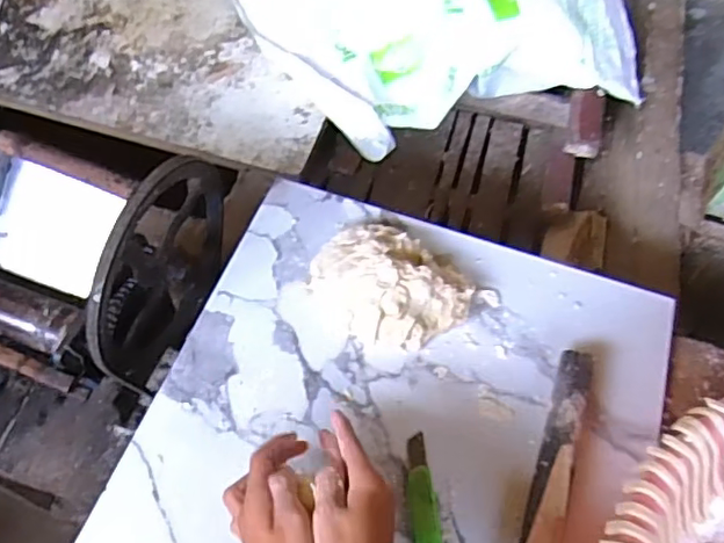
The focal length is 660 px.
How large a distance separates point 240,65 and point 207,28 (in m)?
0.125

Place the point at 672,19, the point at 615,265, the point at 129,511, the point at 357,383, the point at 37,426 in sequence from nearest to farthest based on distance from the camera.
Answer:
1. the point at 129,511
2. the point at 357,383
3. the point at 37,426
4. the point at 615,265
5. the point at 672,19

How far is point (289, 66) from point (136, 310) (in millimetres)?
645

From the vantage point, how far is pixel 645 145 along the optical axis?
1214 mm

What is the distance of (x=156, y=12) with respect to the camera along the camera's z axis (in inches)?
51.10

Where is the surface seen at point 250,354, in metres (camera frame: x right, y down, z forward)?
(-0.120, 0.089, 0.704)

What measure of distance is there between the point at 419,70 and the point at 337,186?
0.296 meters

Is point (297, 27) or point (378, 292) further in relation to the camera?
point (297, 27)

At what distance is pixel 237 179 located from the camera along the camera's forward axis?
3.710 feet

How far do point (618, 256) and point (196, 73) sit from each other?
2.738 ft

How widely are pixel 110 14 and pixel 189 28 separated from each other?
16.2 centimetres

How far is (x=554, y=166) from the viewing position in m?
1.293

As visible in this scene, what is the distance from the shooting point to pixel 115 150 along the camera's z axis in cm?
114.1

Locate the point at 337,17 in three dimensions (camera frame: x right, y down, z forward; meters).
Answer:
(-0.044, -0.444, 1.152)

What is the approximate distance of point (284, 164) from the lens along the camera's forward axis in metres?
1.121

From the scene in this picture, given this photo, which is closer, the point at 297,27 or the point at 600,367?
the point at 600,367

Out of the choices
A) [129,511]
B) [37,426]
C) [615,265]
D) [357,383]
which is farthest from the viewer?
[615,265]

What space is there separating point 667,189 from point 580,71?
0.257m

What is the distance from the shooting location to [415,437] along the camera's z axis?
2.175 ft

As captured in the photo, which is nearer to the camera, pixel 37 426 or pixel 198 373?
pixel 198 373

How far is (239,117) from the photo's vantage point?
1.165 metres

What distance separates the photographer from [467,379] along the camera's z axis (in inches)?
27.50

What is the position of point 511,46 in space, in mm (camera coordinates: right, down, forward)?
(251, -378, 1110)
